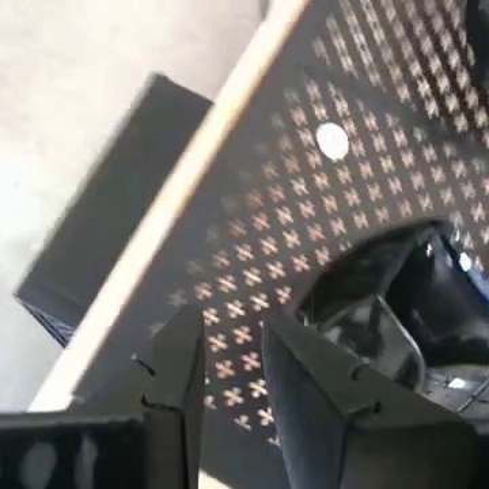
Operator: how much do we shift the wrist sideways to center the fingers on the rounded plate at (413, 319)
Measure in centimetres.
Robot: Right: 6.9 centimetres
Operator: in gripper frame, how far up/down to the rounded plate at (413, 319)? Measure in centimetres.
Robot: Down: 2.5 centimetres
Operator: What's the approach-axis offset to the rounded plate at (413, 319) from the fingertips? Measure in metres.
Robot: About 0.047 metres
